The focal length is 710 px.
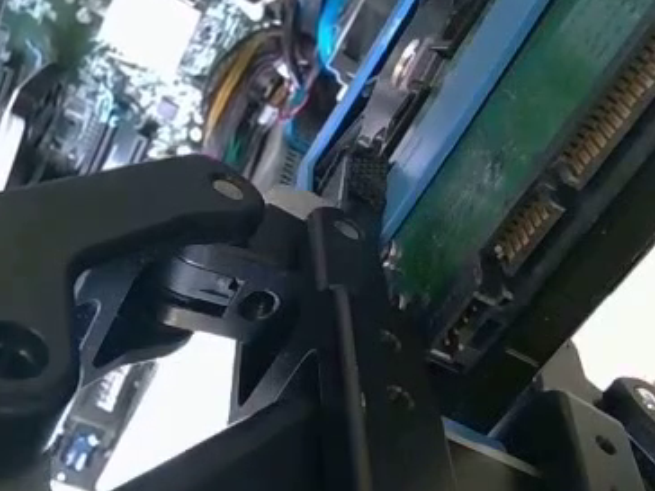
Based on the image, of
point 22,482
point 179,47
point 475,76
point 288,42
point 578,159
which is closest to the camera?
point 22,482

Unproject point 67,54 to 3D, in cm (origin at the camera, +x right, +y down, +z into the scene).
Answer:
(-14.8, -10.9, 41.8)

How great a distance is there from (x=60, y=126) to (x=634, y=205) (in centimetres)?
40.9

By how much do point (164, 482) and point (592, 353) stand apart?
20.49 inches

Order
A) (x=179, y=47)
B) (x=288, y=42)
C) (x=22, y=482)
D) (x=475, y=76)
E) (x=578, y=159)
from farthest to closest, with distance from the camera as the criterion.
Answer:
(x=179, y=47) → (x=288, y=42) → (x=475, y=76) → (x=578, y=159) → (x=22, y=482)

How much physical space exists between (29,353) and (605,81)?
0.245ft

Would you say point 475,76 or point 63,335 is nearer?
point 63,335

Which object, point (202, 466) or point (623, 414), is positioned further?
point (623, 414)

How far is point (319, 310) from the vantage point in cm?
9.5

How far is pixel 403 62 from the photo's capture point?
0.162 meters

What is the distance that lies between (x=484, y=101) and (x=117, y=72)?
13.54 inches

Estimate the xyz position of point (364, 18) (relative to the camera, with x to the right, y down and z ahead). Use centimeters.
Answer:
(1.4, -8.7, 27.2)

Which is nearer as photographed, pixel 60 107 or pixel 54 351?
pixel 54 351

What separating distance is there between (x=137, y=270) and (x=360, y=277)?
0.031 metres

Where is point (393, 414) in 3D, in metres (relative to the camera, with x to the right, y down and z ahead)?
(0.007, 0.019, 0.078)

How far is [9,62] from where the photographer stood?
41.7 centimetres

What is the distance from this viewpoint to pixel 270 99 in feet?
1.289

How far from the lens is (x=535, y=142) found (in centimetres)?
10.0

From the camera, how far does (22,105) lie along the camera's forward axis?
1.189 ft

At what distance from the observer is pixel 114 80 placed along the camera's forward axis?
42.3 cm

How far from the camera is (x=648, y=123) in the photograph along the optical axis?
0.281 ft

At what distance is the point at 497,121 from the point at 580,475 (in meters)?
0.056

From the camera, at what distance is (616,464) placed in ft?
0.286
